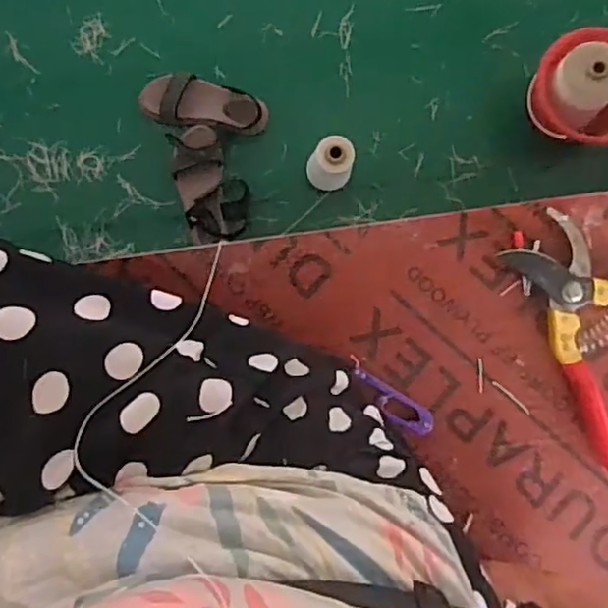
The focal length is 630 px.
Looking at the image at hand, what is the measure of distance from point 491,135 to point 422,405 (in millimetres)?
821

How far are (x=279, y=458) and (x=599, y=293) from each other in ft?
0.96

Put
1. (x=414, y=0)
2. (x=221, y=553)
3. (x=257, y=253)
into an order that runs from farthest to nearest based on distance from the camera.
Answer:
(x=414, y=0), (x=257, y=253), (x=221, y=553)

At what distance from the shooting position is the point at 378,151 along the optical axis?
1180 millimetres

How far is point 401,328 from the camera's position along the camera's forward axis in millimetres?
515

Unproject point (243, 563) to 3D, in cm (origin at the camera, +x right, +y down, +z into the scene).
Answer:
(-2.7, 10.8, 28.8)

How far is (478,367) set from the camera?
0.52 m

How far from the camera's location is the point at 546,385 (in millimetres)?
518

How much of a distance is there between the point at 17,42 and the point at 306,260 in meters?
0.95

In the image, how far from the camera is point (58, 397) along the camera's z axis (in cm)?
29.8

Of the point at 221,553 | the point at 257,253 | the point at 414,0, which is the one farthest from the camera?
the point at 414,0

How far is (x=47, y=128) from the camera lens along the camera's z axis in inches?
45.13

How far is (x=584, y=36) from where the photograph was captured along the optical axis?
3.426 feet

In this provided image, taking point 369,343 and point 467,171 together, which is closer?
point 369,343

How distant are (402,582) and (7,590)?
6.86 inches

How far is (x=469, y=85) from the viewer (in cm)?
116.6

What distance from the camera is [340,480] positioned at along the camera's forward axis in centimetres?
34.6

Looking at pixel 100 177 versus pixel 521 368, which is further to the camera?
pixel 100 177

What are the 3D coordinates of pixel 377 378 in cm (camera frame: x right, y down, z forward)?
(5.6, 5.5, 51.1)

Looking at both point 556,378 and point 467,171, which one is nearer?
point 556,378

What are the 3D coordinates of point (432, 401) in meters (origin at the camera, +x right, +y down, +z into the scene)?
(0.098, 0.072, 0.513)

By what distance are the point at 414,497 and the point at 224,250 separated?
23.2 centimetres

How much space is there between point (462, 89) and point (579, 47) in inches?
8.69
